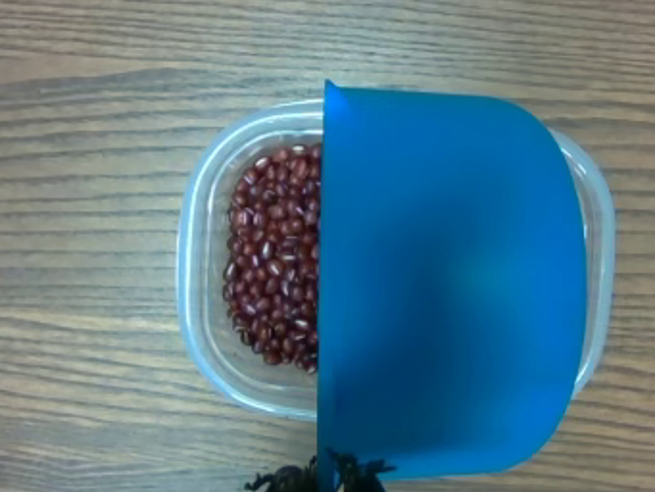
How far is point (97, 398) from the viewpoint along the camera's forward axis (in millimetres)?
304

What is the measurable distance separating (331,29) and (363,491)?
25.3 cm

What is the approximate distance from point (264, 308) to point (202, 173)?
0.061 meters

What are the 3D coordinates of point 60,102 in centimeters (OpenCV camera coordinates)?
(-12.5, -6.7, 29.8)

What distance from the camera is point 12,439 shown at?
305 millimetres

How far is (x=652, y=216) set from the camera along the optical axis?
0.300 metres

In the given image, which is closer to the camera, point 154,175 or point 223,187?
point 223,187

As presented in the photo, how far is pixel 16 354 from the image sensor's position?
0.303 meters

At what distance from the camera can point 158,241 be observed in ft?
0.986

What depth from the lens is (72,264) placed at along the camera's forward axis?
0.301 metres

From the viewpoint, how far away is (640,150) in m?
0.299

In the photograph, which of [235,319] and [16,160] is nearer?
[235,319]

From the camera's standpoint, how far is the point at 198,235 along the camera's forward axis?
0.231 m

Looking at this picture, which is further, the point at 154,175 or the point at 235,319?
the point at 154,175

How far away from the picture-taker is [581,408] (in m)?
0.304

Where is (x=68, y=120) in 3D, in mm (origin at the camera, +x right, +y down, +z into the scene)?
(-122, -59, 298)

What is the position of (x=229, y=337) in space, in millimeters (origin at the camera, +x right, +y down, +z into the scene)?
(-39, 37, 249)

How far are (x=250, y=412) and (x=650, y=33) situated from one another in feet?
0.870

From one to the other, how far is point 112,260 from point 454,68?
187mm

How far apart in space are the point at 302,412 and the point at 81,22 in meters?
0.207

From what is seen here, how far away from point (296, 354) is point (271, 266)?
38mm
